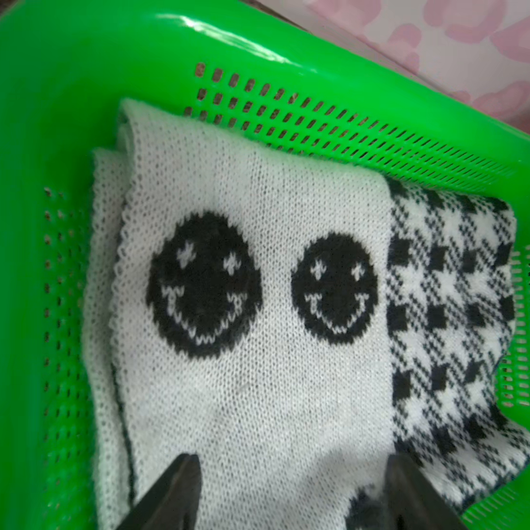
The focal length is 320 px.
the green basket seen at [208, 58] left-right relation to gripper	left
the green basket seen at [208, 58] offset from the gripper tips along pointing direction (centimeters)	8.5
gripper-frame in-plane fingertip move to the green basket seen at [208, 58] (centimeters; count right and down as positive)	[-3.3, -10.5]
